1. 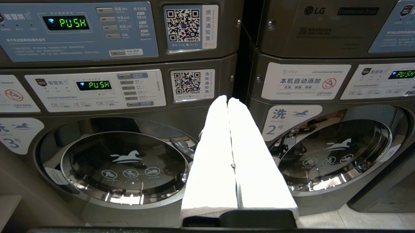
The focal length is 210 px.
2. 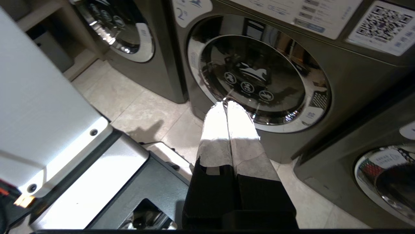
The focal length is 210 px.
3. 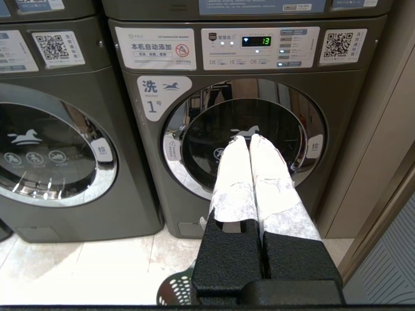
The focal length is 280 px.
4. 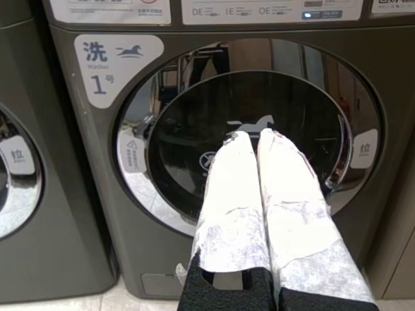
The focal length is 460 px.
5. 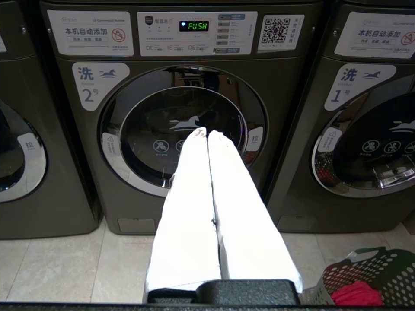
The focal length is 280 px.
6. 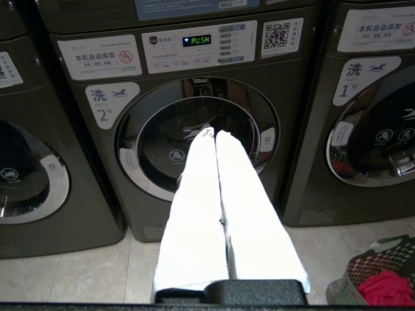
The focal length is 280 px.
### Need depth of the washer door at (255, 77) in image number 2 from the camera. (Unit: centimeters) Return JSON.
{"value_cm": 73.2}

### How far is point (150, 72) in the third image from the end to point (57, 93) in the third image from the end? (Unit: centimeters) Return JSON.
{"value_cm": 21.8}

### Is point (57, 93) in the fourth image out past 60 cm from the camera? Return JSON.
{"value": true}

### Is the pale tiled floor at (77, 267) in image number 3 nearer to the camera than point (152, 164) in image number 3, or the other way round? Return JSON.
{"value": "point (152, 164) in image number 3"}

